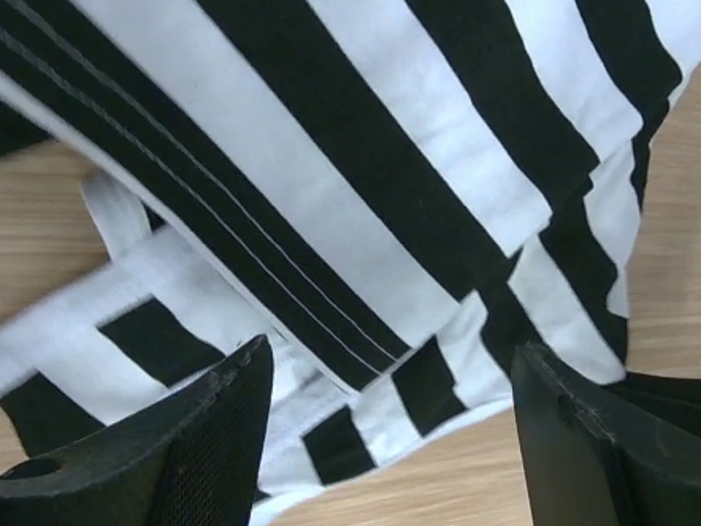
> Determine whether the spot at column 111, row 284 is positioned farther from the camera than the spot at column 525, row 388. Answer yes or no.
Yes.
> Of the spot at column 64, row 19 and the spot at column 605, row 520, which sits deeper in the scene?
The spot at column 64, row 19.
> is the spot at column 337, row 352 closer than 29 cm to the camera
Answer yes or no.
Yes.
